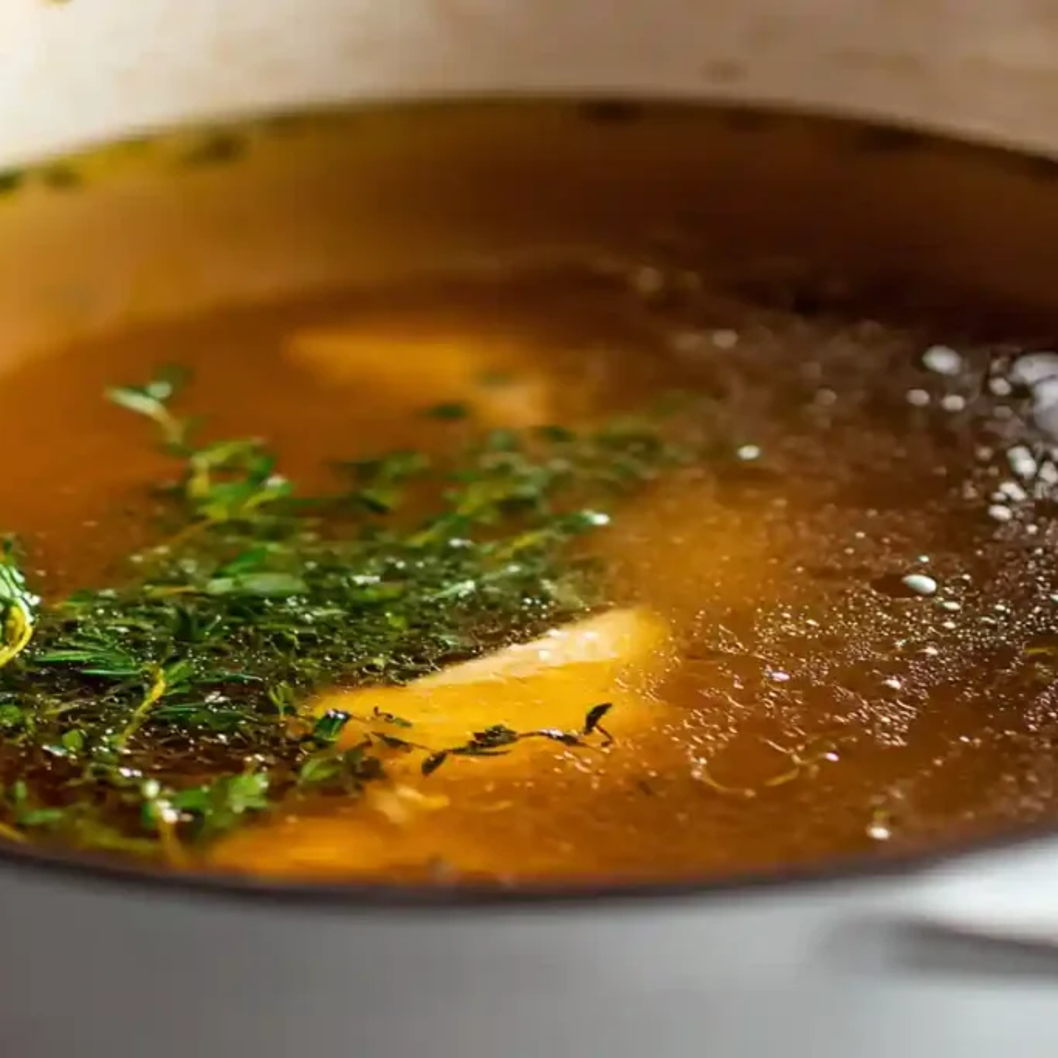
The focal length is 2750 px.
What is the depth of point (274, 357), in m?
0.56
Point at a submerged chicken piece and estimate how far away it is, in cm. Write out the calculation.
Pixel: (451, 722)
Edge pixels: (220, 865), (665, 626)
Apparent span = √((665 − 220)² + (865 − 626)²) = 505 px
Actual span ≈ 8.0 cm
Distance = focal length × actual span ÷ apparent span = 2750 × 8.0 ÷ 505 = 43.6 cm
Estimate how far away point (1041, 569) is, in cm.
48.2
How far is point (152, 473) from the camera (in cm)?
51.7
